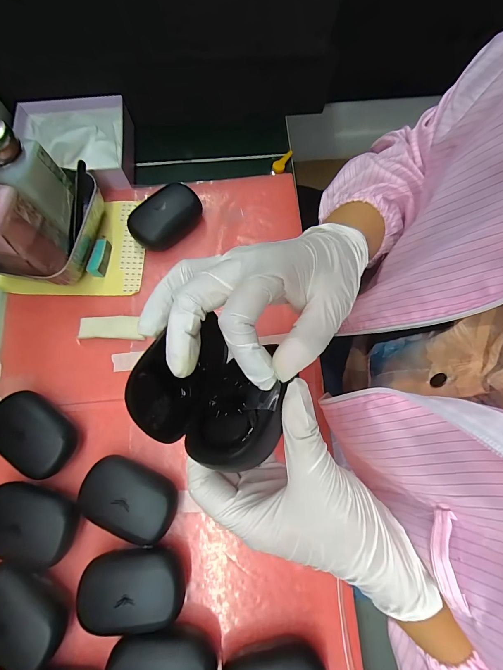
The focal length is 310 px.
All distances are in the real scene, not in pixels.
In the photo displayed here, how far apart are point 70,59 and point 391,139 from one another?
351mm

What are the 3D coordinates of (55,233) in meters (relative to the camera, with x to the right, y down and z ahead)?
(-0.207, -0.108, 0.329)

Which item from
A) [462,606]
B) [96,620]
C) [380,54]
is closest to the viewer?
[462,606]

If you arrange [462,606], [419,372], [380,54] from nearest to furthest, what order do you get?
[462,606], [419,372], [380,54]

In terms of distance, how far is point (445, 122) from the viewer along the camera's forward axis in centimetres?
24.1

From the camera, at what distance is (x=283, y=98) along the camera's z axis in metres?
0.397

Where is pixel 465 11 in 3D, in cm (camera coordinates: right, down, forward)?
(50.6, -76.7, 72.8)

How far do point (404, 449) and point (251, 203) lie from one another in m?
0.318

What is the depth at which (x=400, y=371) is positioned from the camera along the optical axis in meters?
0.227

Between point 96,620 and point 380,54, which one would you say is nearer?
point 96,620

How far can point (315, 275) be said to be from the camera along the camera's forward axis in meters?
0.177

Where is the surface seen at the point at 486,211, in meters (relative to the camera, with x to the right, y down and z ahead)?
(0.147, -0.078, 0.196)

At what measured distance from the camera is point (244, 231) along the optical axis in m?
0.378

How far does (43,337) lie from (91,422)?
0.363 feet

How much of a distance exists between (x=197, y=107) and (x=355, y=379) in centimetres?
38.3

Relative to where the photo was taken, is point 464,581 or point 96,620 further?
point 96,620

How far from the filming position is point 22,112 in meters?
0.382

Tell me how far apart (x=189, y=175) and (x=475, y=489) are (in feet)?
1.449

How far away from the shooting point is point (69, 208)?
34.0 cm

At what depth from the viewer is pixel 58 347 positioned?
13.43 inches

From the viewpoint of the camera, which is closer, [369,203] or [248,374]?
[248,374]

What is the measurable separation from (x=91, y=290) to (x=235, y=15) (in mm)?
311

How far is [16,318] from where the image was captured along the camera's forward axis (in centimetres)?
34.9
